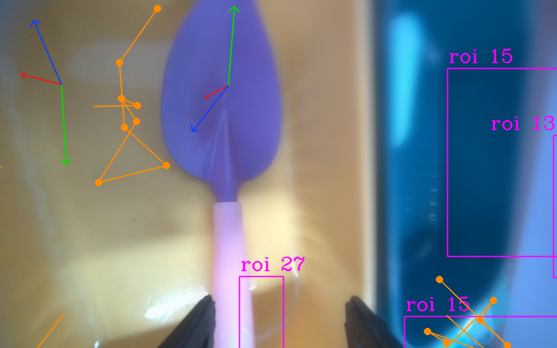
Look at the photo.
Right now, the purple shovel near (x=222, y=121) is 9.2 cm from the gripper tips.
